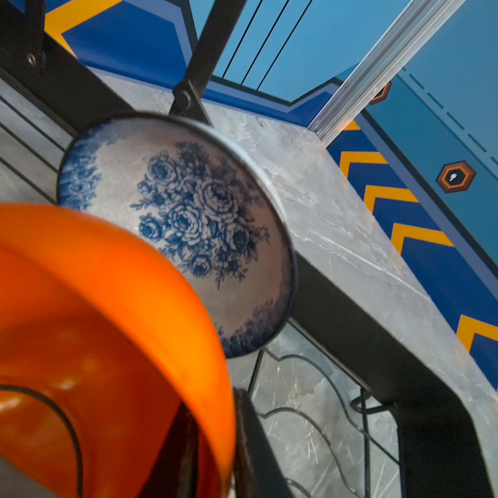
Q1. Find the left/right offset of the white-blue floral bowl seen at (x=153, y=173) relative to the tips of the gripper. Use inches.
A1. 1.3 in to the left

